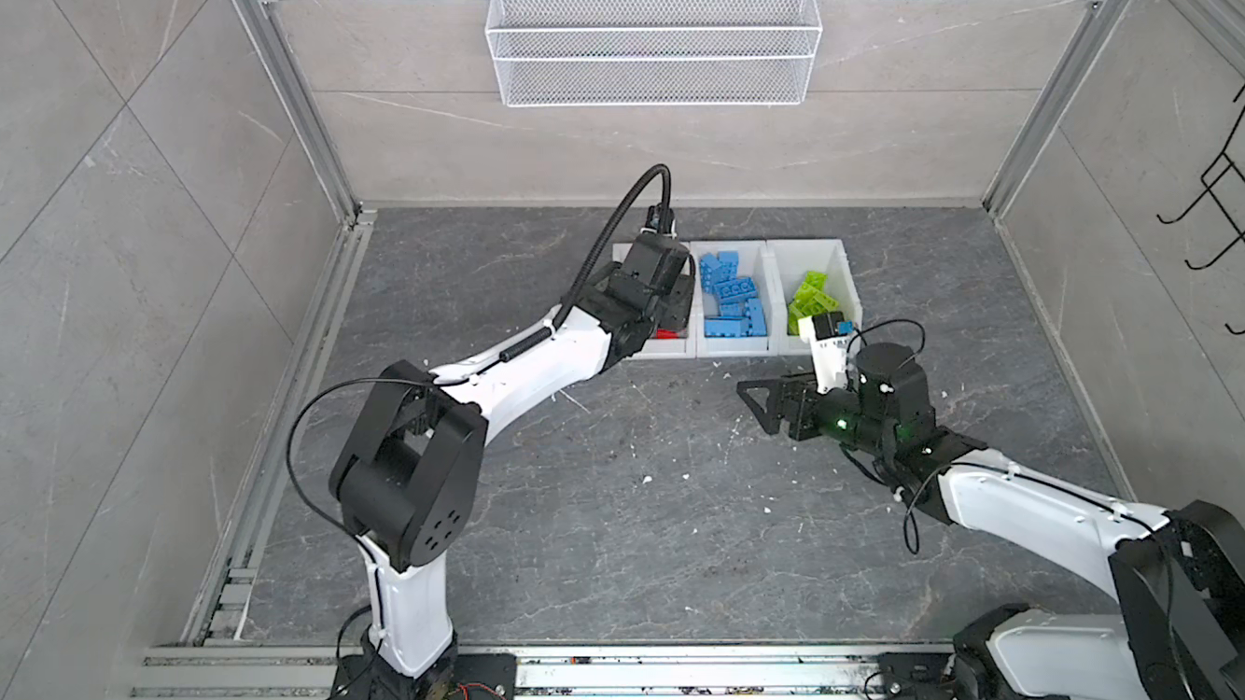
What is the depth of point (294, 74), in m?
1.034
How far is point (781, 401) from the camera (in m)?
0.774
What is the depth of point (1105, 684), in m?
0.524
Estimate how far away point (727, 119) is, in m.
1.135
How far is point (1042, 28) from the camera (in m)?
1.008
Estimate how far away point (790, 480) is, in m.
0.911
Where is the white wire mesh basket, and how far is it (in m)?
(765, 57), 0.896 m
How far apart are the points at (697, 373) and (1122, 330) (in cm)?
61.6
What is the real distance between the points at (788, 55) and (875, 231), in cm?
43.8
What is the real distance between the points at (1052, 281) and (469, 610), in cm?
102.3
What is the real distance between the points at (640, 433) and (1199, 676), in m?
0.636
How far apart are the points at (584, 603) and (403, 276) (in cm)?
60.2
